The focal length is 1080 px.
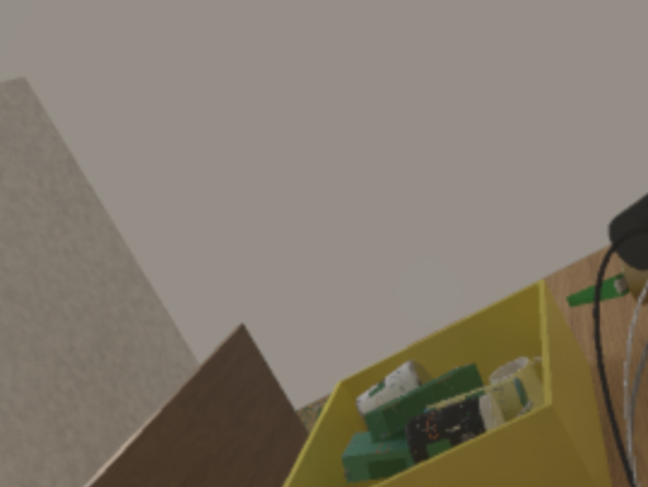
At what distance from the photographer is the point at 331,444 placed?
1.66 metres

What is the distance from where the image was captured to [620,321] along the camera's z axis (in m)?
1.91

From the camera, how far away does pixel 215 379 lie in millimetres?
2423

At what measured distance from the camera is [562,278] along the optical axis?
2.43 meters

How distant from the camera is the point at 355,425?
1808mm

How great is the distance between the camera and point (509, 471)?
1.21 m

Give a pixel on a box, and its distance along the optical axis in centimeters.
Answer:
(420, 399), 151.1 centimeters

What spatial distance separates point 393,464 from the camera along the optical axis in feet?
4.75

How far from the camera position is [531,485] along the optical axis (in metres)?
1.21
